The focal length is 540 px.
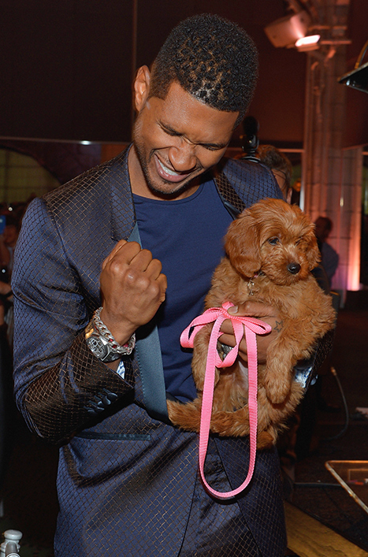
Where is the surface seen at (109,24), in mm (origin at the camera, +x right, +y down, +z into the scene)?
(-1581, -5376, 11406)

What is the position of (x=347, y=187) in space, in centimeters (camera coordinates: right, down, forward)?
(477, -264, 1571)

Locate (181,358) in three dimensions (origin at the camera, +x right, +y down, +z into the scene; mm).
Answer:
(-8, 275, 1851)

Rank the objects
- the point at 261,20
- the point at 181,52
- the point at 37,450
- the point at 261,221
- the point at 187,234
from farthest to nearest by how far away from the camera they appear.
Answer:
the point at 261,20
the point at 37,450
the point at 261,221
the point at 187,234
the point at 181,52

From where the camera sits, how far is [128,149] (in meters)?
1.84

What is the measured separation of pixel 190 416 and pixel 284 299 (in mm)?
811

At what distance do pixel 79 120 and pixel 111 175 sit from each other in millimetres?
10916

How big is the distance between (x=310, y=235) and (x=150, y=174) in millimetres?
1046

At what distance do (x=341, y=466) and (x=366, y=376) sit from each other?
18.9 feet

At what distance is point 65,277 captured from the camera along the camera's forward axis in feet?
5.11

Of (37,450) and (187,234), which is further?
(37,450)

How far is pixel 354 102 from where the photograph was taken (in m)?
14.5

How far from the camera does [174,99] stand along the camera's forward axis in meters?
1.53

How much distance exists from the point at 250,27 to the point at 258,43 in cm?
42

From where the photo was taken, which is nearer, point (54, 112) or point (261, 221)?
point (261, 221)

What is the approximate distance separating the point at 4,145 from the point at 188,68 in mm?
11495

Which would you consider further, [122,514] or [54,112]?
[54,112]

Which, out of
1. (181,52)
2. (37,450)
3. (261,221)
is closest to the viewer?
(181,52)

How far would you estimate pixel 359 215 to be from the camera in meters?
15.7

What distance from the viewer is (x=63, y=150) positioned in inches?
487

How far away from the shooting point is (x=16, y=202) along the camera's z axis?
12773 millimetres

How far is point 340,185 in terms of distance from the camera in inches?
611

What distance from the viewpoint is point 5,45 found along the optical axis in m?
10.9
